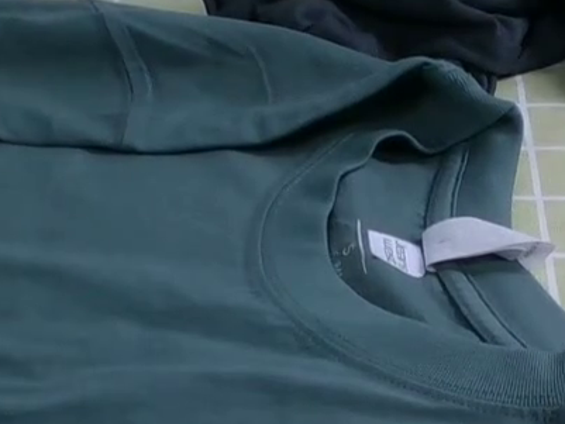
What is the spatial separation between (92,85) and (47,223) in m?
0.082

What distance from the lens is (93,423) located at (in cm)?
36.0

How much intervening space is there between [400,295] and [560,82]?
0.186m

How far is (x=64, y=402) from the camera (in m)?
0.365

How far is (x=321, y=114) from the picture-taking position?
489 mm

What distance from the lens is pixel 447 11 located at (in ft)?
1.761

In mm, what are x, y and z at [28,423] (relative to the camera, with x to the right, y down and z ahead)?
(-71, 60, 362)

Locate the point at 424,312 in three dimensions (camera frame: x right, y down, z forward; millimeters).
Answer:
(44, 31, 396)

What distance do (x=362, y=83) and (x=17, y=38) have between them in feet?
0.467

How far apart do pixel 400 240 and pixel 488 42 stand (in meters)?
0.140

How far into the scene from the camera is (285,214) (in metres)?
0.442

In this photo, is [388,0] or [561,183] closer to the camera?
[561,183]

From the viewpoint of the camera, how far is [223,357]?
0.378 m

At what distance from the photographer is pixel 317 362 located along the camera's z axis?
1.220 feet

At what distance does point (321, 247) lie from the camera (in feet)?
1.391

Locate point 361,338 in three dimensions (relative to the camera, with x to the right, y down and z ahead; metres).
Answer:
(0.023, 0.038, 0.378)

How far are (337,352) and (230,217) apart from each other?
0.087m

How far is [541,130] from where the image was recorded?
511 mm

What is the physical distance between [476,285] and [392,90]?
10.9cm
